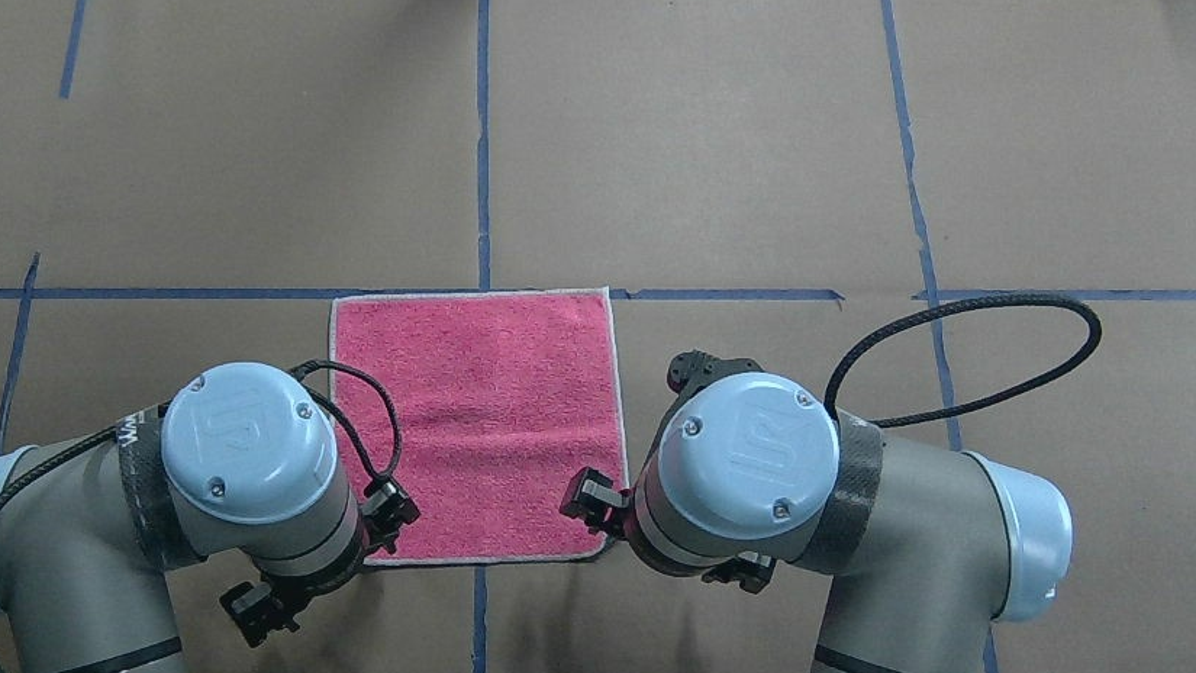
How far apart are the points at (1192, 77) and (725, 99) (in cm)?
45.4
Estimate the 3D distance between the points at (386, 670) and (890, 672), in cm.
42.3
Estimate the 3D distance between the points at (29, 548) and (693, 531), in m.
0.324
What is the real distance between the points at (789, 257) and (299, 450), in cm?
58.5
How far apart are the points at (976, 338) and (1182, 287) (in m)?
0.194
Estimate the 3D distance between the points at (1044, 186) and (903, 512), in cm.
61.9
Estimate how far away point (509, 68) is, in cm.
98.3
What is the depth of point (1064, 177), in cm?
94.1
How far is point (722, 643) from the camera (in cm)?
79.0
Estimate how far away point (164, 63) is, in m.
0.979
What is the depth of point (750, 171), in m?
0.944
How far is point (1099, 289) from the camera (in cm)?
90.5
